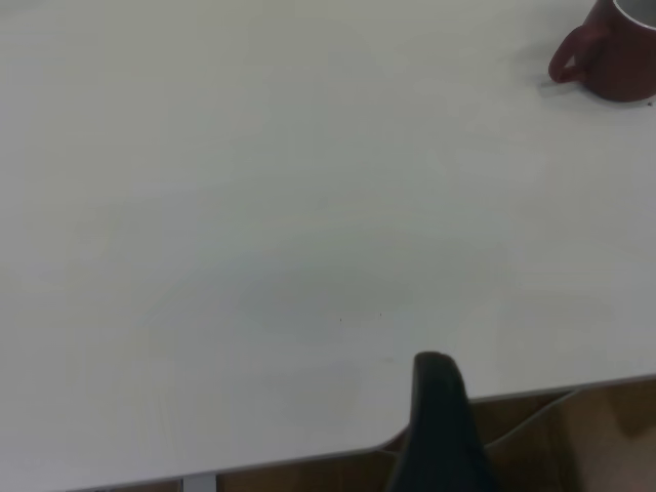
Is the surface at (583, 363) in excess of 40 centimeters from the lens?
Yes.
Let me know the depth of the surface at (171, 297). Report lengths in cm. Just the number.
50
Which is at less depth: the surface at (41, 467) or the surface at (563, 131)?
surface at (41, 467)
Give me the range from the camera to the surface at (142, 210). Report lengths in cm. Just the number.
53
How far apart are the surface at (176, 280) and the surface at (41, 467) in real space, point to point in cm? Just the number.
16
